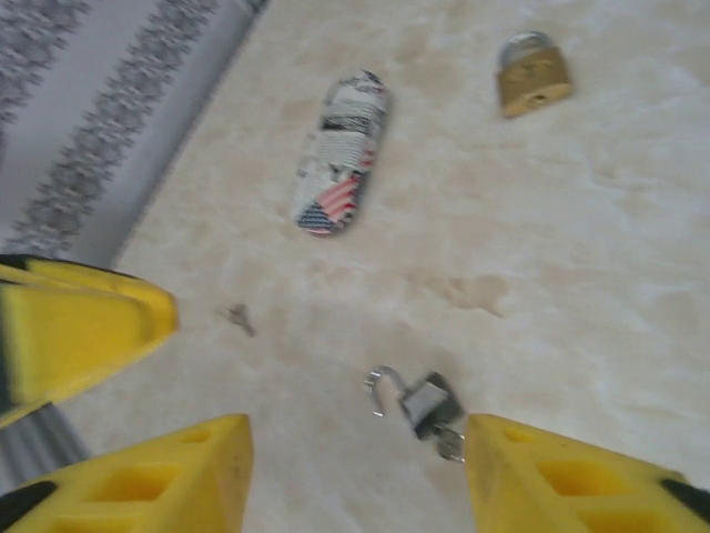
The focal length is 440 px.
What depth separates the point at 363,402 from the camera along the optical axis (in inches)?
11.84

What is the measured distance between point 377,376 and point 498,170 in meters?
0.172

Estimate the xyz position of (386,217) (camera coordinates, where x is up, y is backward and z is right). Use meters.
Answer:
(0.044, -0.360, 0.026)

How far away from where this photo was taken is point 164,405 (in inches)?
16.40

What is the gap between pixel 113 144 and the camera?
0.645 meters

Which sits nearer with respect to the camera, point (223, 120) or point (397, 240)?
point (397, 240)

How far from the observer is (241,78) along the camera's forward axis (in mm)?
626

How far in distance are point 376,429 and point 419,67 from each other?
328 millimetres

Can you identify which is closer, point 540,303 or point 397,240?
point 540,303

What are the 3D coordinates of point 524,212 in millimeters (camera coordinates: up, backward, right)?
(39, -293, 114)

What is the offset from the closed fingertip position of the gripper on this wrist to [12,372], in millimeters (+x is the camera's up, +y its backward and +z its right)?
(7, -29, -98)

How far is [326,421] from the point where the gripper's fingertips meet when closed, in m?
0.230

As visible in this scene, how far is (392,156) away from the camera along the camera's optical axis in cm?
38.6

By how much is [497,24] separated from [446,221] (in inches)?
7.72

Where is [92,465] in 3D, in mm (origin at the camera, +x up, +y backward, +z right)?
(-31, -69, -42)

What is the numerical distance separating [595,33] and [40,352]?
0.388 metres

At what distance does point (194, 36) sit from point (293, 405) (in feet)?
2.102

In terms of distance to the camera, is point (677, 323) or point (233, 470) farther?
point (677, 323)

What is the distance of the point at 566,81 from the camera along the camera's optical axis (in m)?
0.301

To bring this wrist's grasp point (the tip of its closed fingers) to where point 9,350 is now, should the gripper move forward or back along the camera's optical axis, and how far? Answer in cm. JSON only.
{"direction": "forward", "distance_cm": 2.9}

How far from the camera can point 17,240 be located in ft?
1.913

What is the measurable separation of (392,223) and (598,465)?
29.2cm

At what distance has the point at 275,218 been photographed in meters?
0.443

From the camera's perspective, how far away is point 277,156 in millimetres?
487

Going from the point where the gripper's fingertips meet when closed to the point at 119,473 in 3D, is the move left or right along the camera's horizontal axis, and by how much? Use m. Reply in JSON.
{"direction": "left", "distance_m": 0.038}

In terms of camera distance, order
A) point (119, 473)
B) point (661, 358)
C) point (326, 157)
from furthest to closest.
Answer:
point (326, 157)
point (661, 358)
point (119, 473)

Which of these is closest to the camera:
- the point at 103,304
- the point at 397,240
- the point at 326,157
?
the point at 103,304
